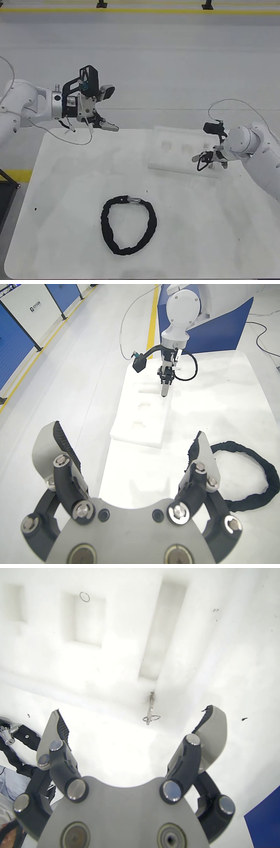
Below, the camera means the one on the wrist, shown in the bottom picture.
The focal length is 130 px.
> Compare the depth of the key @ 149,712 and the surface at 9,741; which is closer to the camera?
The key @ 149,712
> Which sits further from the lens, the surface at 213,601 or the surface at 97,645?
The surface at 97,645
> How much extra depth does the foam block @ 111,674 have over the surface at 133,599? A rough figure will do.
38 millimeters
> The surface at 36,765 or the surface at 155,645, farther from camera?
The surface at 36,765
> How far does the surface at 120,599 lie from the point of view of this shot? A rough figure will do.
110 millimeters
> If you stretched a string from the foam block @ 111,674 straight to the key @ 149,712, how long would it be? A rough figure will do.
64 millimeters
